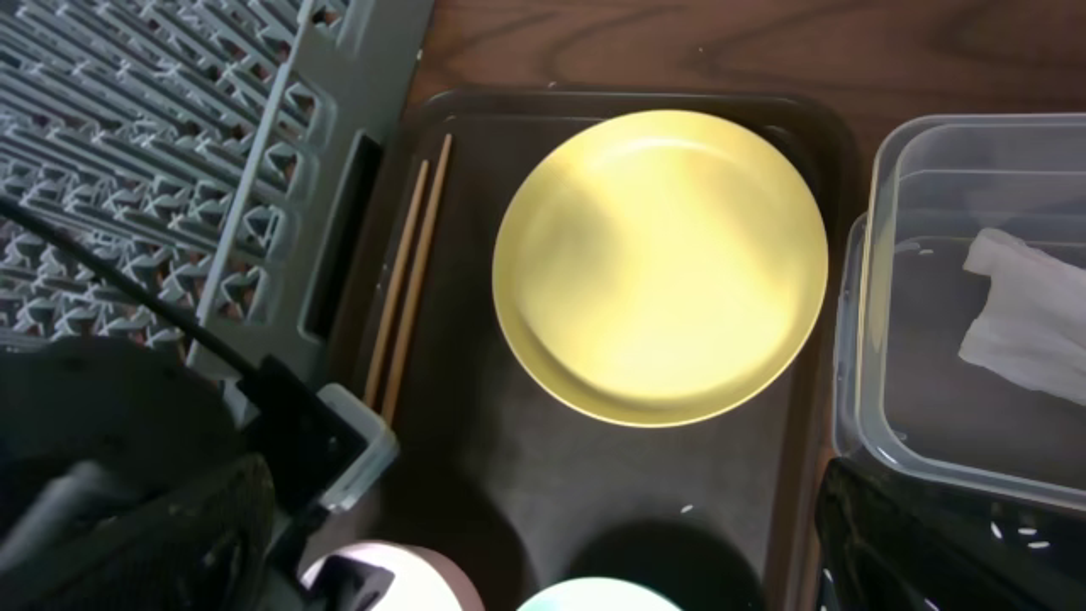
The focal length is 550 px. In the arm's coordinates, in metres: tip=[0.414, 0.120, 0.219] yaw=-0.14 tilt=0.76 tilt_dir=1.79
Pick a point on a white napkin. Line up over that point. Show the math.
White napkin: pixel (1027, 314)
Going straight down, the gripper lands at: (671, 473)
Gap right in the image ≈ 0.163 m
Gap up in the image ≈ 0.070 m
Image right, in the arm's axes = (cos(yaw), sin(yaw)) = (cos(-0.14), sin(-0.14)) = (0.990, -0.140)
Image up, in the arm's axes = (-sin(yaw), cos(yaw)) = (0.140, 0.990)
Move = gap right * image right + gap up * image up = 0.163 * (0.990, -0.140) + 0.070 * (0.140, 0.990) = (0.171, 0.046) m
Target = tip + move = (0.414, 0.120) + (0.171, 0.046) = (0.585, 0.166) m
Length of the move = sqrt(0.171^2 + 0.046^2) = 0.177 m
Already lined up (within 0.02 m)? 0.177 >= 0.02, so no
